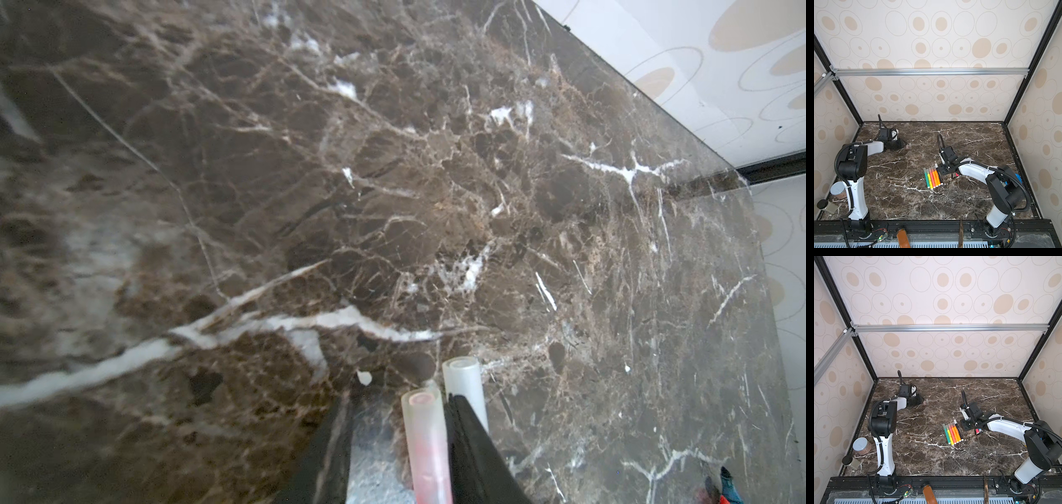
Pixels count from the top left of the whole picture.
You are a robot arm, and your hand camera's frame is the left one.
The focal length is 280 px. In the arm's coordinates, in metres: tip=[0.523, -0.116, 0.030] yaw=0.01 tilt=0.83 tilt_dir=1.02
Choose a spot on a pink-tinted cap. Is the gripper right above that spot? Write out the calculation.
Pink-tinted cap: at (424, 441)
Going straight down, the gripper lands at: (381, 401)
Gap right in the picture ≈ 0.015 m
Gap up in the picture ≈ -0.013 m
Picture right, in the arm's axes = (cos(yaw), sin(yaw)) = (cos(0.01), sin(0.01)) = (1.000, 0.010)
Picture up, in the arm's axes = (-sin(yaw), cos(yaw)) = (-0.010, 1.000)
Move = gap right × picture right + gap up × picture up = 0.015 × (1.000, 0.010) + (-0.013) × (-0.010, 1.000) = (0.015, -0.013) m
Target = tip + move = (0.523, -0.116) + (0.015, -0.013) = (0.538, -0.129) m
Distance to move = √(0.015² + (-0.013)²) = 0.01985 m
Lined up (within 0.02 m)? 0.01985 < 0.02, so yes
